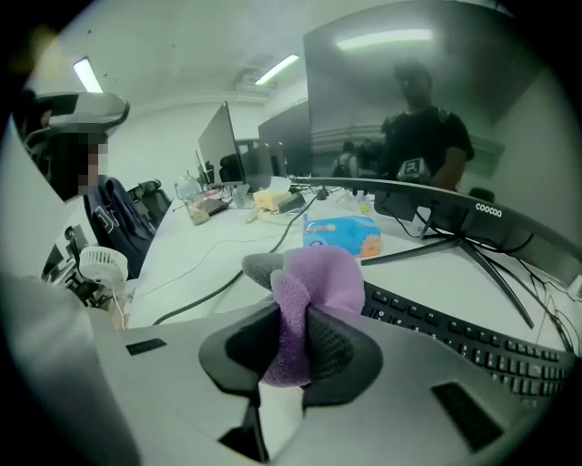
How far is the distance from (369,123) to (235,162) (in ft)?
1.861

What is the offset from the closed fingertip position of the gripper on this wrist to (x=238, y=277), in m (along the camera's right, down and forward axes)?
(-0.093, 0.020, 0.122)

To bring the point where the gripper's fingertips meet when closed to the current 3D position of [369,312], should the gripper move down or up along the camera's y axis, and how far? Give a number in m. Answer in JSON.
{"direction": "down", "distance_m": 0.025}

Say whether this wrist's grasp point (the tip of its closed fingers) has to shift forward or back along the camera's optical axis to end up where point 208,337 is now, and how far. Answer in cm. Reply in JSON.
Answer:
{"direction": "back", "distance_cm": 5.8}

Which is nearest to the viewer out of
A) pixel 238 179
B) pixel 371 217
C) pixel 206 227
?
pixel 371 217

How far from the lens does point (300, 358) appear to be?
0.294ft

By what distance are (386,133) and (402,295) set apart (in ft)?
0.772

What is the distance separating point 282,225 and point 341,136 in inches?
10.30

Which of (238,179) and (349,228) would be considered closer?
(349,228)

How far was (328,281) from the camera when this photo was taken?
4.18 inches

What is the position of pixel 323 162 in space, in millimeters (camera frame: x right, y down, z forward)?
(54, -143, 250)

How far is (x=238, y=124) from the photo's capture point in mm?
3185

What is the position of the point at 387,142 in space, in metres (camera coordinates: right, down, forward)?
(0.137, -0.139, 0.161)

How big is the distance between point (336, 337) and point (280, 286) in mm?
50

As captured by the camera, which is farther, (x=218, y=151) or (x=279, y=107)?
(x=279, y=107)

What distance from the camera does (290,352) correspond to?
0.294 ft

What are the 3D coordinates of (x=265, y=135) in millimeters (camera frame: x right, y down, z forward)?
(-210, -708, 842)

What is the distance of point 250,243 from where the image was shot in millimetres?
327

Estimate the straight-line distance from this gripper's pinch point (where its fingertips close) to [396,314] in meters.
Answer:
0.111

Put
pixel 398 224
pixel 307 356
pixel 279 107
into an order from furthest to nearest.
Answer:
pixel 279 107 > pixel 398 224 > pixel 307 356

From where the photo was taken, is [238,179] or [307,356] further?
[238,179]

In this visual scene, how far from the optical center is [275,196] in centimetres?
49.4

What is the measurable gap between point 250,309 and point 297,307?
0.034 meters

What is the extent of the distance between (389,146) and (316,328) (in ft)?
0.800

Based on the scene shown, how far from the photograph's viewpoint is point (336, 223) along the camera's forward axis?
236 millimetres

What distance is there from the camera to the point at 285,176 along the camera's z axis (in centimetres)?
61.6

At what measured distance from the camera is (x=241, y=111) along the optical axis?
3.077 m
